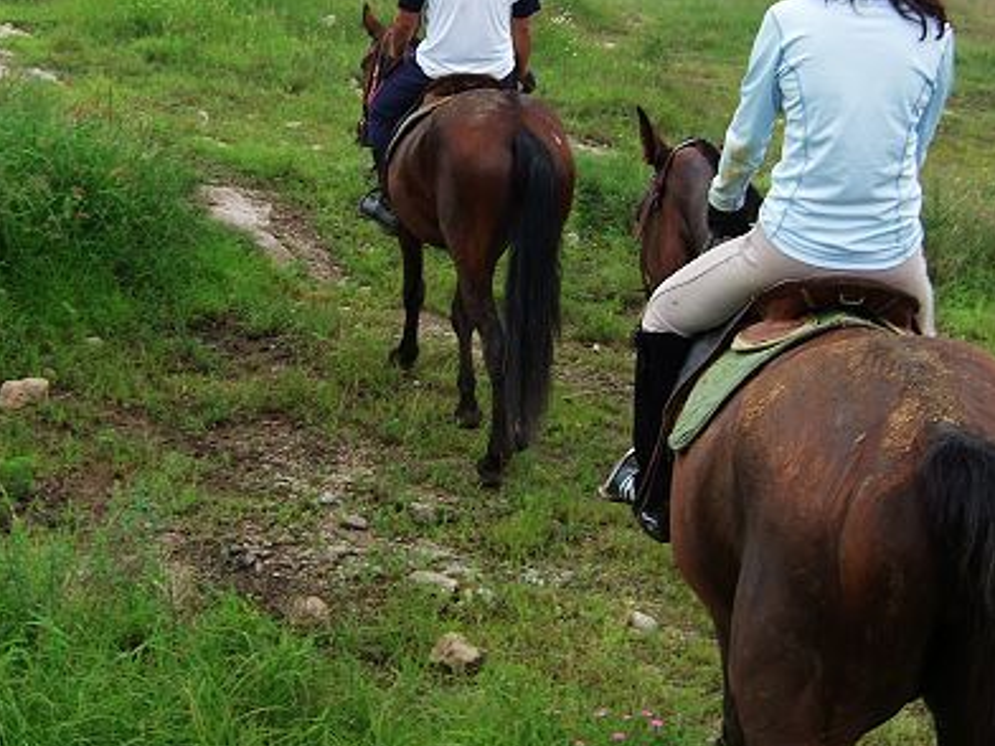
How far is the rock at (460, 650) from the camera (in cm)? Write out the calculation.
Edge pixels: (428, 653), (485, 653)
Actual size ≈ 17.8 cm
Size in pixels = 485 - 428 = 57 px
Focal length ≈ 1340 px
Distance from the camera = focal length * actual size / size in pixels = 1340 * 17.8 / 57 = 418.5 cm
